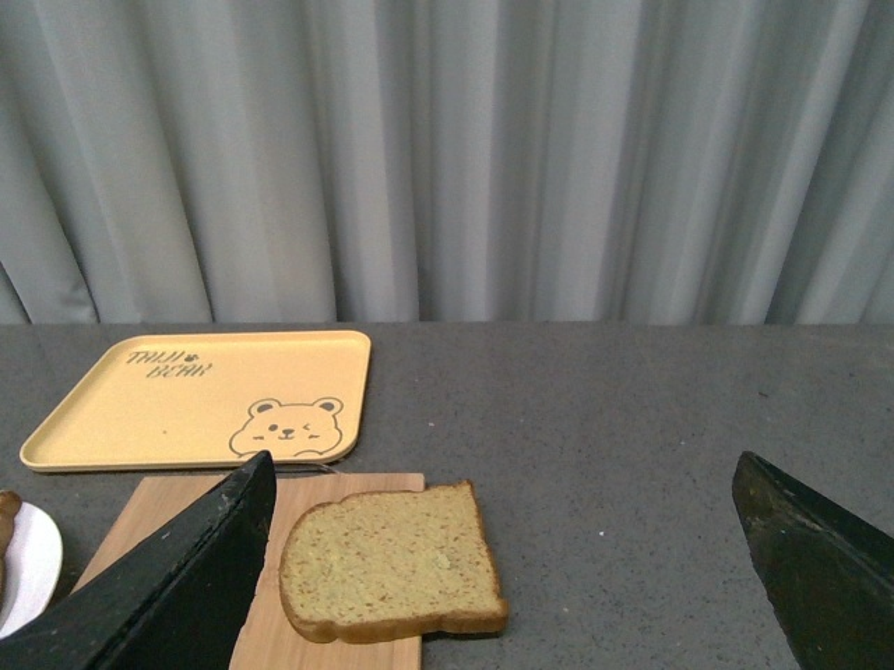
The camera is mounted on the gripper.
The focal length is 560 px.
Compute the depth of the plate at (35,547) in camera coordinates. Give it in centimetres. Number only. -> 38.8
Estimate how much forward motion is left before the fingertips draw level with the wooden board at (268,642). Give it in centimetres. Number only. -> 13.2
How much left-right adjustment before the fingers are lined up with the bread at (383,566)? Give it in centimetres. -> 5.3 to the left
How far above or below the gripper's pointing line is the wooden board at (268,642) in the wrist camera image? Give it in centimetres. -> 27.3 down
vertical offset of the plate at (35,547) from the tool axis in the end effector's frame? Give it in centimetres. -> 25.1 down
Along the approach vector, what's the offset from the TCP to the bread at (383,566)? Give it in centimetres. Number only. -> 17.6
Tell me the sideways offset of the wooden board at (268,642) relative to the end effector. Give it in centimetres. -> 12.2 to the left
Where's the plate at (35,547) relative to the claw, left or right? -> left
